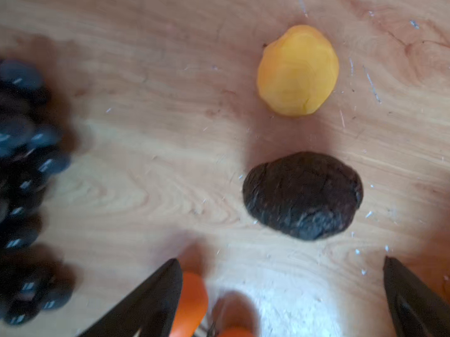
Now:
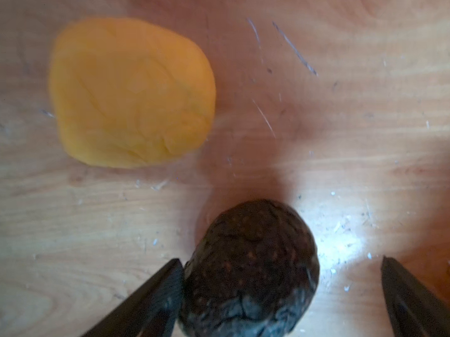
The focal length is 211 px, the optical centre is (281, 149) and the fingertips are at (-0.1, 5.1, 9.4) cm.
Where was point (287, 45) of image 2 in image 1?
[367, 80]
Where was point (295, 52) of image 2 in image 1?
[371, 85]
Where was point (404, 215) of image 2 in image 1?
[417, 222]
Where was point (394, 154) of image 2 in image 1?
[418, 172]
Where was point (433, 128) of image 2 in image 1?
[446, 163]
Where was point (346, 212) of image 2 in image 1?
[377, 204]
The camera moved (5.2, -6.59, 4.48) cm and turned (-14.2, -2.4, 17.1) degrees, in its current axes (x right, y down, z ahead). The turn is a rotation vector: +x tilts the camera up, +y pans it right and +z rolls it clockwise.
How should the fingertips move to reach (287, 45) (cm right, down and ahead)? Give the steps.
Same point in image 1: (367, 80)
Lens distortion: small
Without the rotation = (367, 80) rotated by (14.2, 2.4, -17.1) degrees = (354, -15)
Shift in x = 354 - 287 = 67 px
Pixels from centre = 354 - 281 = 73 px
Depth = (focal length * move right - pixels from centre * move ahead) / shift = (211 * 5.2 - 73 * 4.48) / 67 = (1097.2 - 327.04) / 67 = 770.16 / 67 = 11.5 cm
Right of the camera ≈ 0.3 cm
Down from the camera ≈ -5.3 cm
Offset = (right, down, depth) - fingertips = (0.3, -5.3, 11.5) - (-0.1, 5.1, 9.4) = (0.4, -10.4, 2.1) cm
Between the fingers? no
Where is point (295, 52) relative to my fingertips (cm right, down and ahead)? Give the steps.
Same point in image 1: (371, 85)
Lens distortion: small
Without the rotation = (371, 85) rotated by (14.2, 2.4, -17.1) degrees = (360, -10)
Shift in x = 360 - 295 = 65 px
Pixels from centre = 360 - 281 = 79 px
Depth = (focal length * move right - pixels from centre * move ahead) / shift = (211 * 5.2 - 79 * 4.48) / 65 = (1097.2 - 353.92) / 65 = 743.28 / 65 = 11.4 cm
Right of the camera ≈ 0.8 cm
Down from the camera ≈ -4.9 cm
Offset = (right, down, depth) - fingertips = (0.8, -4.9, 11.4) - (-0.1, 5.1, 9.4) = (0.9, -10.0, 2.0) cm
Between the fingers? no
